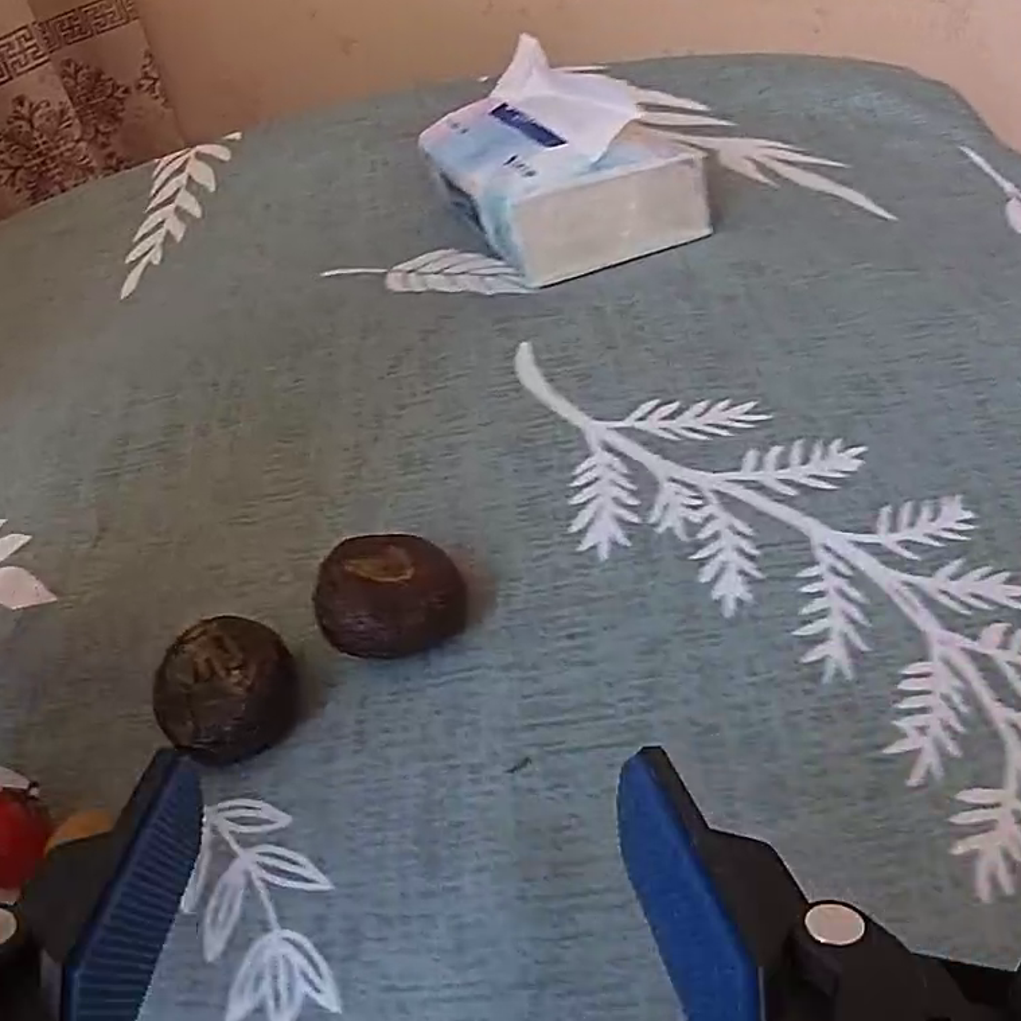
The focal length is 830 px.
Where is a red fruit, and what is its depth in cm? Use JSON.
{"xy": [4, 837], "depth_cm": 19.1}
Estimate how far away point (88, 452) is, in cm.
33.3
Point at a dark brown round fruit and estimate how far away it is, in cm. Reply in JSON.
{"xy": [228, 685], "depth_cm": 20.6}
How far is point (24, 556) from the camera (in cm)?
29.8
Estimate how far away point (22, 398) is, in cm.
38.5
